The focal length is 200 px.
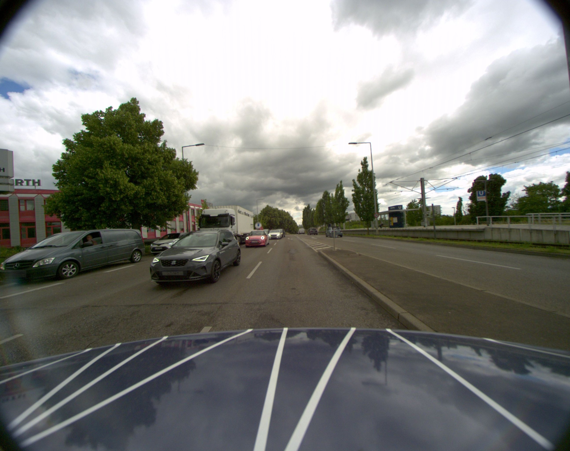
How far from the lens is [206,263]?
541cm

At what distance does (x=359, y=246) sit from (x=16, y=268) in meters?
16.6

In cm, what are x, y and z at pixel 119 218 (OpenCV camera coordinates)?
(-1336, -74, 1601)

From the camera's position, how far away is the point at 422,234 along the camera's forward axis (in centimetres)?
2393

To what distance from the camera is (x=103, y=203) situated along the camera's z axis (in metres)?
13.7

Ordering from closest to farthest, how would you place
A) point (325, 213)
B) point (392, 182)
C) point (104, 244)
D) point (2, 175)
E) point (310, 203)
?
point (104, 244)
point (2, 175)
point (392, 182)
point (325, 213)
point (310, 203)

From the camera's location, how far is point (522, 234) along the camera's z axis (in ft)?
46.8

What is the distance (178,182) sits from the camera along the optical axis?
16.2 metres

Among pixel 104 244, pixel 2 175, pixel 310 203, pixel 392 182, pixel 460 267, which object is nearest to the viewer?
pixel 460 267

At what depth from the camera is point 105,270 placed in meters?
9.67

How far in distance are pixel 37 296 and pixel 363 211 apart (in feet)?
86.6

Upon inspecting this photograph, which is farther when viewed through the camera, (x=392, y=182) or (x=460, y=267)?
(x=392, y=182)

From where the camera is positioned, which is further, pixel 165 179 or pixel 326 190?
pixel 326 190

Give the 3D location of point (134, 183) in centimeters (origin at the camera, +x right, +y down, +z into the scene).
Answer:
(-1217, -356, 1602)

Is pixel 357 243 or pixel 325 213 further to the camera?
pixel 325 213

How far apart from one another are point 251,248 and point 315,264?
9379 millimetres

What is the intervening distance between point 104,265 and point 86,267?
84cm

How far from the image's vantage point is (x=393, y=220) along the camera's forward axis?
32.6 m

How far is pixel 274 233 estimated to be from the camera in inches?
1138

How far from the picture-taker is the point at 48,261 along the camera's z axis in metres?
6.90

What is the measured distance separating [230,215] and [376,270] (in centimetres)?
1211

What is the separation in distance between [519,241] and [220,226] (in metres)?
22.0

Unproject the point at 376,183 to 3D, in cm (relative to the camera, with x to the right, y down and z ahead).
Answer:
(1194, -580, 2646)
